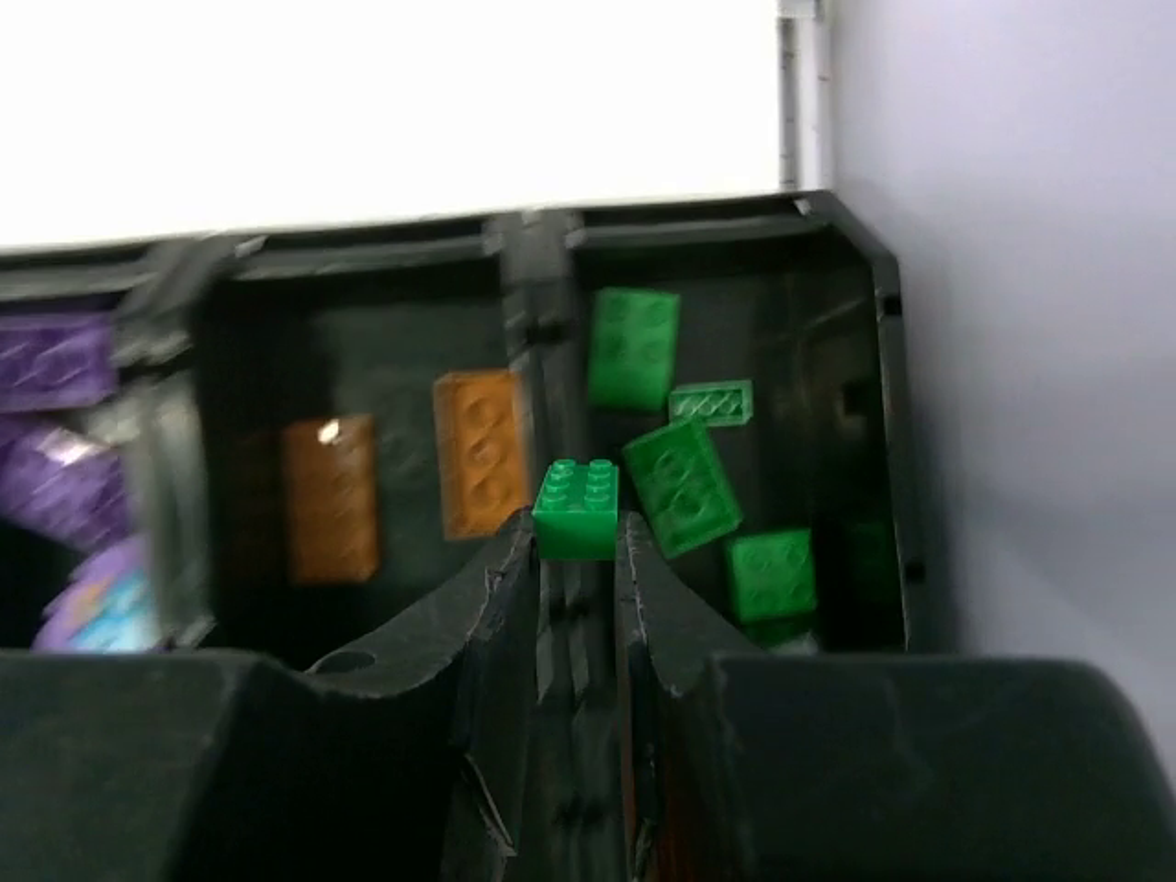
Prompt: Looking at the picture, what's the actual width of the orange lego seen at x=327, y=454, in meters?
Response: about 0.034 metres

Prompt: What length does the orange lego seen at x=327, y=454 have, in meters?
Response: about 0.065 metres

